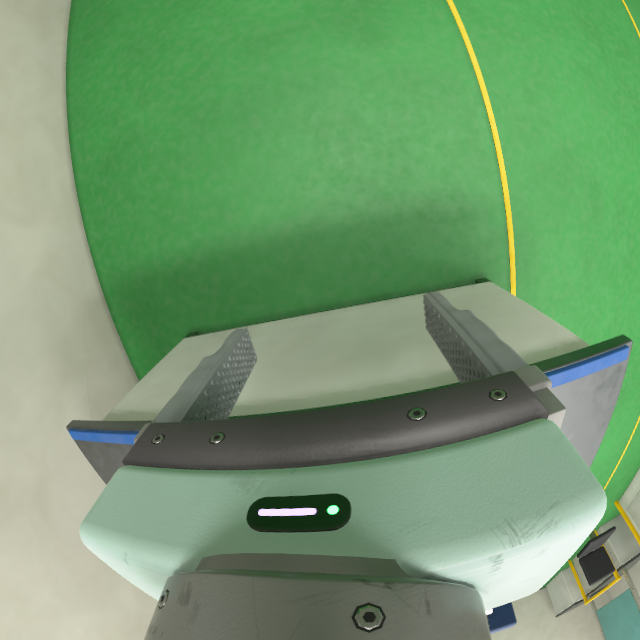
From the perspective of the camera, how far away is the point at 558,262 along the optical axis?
1189 mm

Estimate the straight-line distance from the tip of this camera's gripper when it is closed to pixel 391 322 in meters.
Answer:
0.869

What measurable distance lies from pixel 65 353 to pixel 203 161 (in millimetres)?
1125

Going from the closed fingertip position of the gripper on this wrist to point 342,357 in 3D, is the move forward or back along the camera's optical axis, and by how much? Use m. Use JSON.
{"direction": "forward", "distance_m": 0.681}

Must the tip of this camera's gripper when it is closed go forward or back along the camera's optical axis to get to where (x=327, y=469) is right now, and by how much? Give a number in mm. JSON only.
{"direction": "back", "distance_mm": 131}

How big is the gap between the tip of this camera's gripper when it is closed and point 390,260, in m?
1.151

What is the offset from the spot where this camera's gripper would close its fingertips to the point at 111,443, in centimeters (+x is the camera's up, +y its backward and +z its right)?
(-33.5, -46.0, -58.5)

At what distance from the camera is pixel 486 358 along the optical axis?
96mm

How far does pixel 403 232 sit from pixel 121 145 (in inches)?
57.46

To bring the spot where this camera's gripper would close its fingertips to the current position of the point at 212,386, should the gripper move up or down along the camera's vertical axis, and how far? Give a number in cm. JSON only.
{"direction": "down", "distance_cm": 2.5}

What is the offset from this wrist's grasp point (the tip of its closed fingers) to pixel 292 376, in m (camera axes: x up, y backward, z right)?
(-0.151, -0.639, -0.086)

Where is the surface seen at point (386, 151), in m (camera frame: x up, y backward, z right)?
(0.700, -1.099, 0.276)

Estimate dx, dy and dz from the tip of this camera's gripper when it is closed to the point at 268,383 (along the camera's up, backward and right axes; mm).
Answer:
(-170, -630, -153)

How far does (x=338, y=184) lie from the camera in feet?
3.824

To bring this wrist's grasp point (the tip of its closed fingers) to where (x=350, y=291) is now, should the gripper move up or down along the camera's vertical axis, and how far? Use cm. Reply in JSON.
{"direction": "up", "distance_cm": 13.2}

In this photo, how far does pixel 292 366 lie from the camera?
0.881m

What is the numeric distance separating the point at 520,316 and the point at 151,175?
64.71 inches

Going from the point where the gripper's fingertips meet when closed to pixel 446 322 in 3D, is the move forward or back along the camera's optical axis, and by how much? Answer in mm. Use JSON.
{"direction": "back", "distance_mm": 52}

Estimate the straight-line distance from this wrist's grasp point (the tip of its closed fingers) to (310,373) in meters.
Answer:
0.651

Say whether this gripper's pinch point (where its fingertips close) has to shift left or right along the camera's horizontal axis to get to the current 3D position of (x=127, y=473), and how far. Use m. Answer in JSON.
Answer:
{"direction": "left", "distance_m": 0.060}
